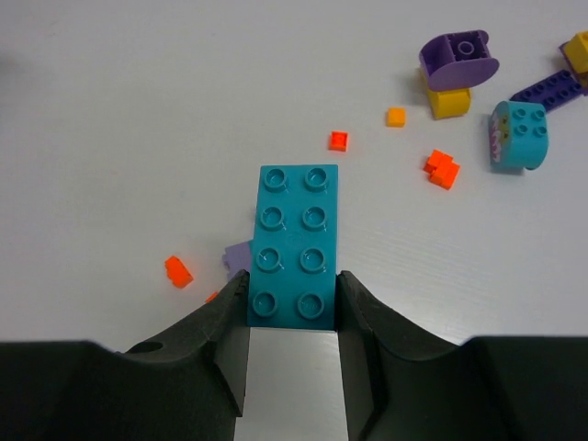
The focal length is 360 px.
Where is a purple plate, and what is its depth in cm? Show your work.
Position in the image: (547, 88)
Edge pixels: (541, 79), (554, 109)
Span in the image = sqrt((554 - 541)^2 + (109 - 79)^2) = 33 px
Actual span: about 3.3 cm
Distance from the camera = focal length * actual span / span in the image = 360 * 3.3 / 33 = 36.0 cm
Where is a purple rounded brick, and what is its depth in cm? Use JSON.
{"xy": [457, 60], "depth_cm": 31.4}
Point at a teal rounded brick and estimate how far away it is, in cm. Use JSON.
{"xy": [520, 134], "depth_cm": 30.4}
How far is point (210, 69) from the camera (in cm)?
37.6
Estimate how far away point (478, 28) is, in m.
0.386
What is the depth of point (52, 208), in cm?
33.3
